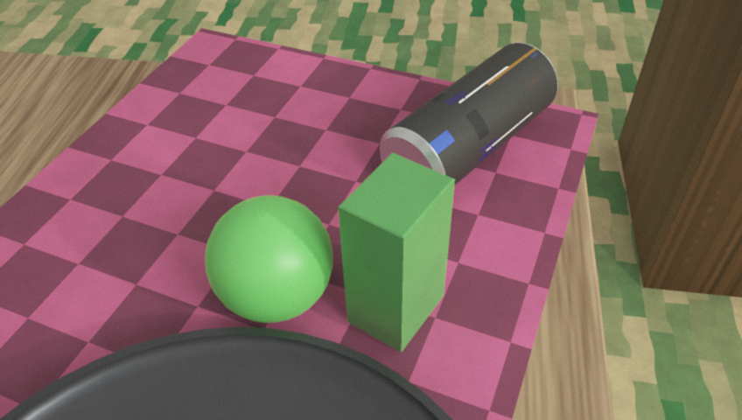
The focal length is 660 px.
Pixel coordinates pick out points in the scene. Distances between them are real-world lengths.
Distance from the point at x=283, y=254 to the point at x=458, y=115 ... 150 millimetres
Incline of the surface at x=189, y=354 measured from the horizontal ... 34 deg
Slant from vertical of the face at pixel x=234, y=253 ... 51 deg
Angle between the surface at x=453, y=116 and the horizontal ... 18 deg
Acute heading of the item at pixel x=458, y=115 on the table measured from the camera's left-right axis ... 47 deg
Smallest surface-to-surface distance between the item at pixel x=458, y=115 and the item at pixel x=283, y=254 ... 74 millimetres
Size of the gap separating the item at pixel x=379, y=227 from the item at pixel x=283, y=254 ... 11 millimetres
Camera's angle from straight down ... 44 deg
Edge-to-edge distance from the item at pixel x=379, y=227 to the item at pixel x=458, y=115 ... 51 millimetres
